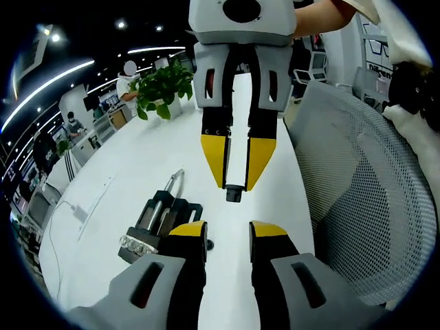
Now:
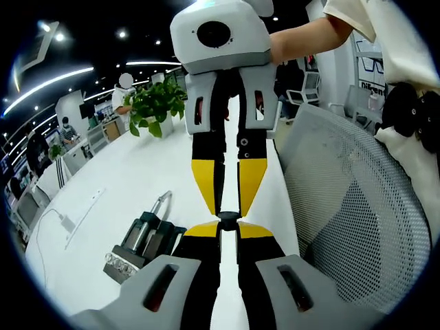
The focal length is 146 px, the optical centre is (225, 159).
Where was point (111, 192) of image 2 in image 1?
[122, 176]
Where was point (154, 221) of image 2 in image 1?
[168, 199]
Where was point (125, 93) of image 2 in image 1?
[130, 80]
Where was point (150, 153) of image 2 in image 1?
[160, 135]
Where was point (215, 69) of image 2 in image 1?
[230, 41]
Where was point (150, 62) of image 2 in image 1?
[153, 48]
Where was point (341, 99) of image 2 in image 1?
[348, 80]
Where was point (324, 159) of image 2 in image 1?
[333, 134]
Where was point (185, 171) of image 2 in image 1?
[196, 147]
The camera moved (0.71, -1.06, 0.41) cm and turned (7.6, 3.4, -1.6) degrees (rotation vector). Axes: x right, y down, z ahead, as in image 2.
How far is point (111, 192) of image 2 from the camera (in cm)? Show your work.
Same point in image 1: (122, 176)
Lens distortion: too large to triangulate
Depth: about 36.3 cm
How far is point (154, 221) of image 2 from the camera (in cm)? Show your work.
Same point in image 1: (168, 199)
Lens distortion: too large to triangulate
Depth: about 21.6 cm
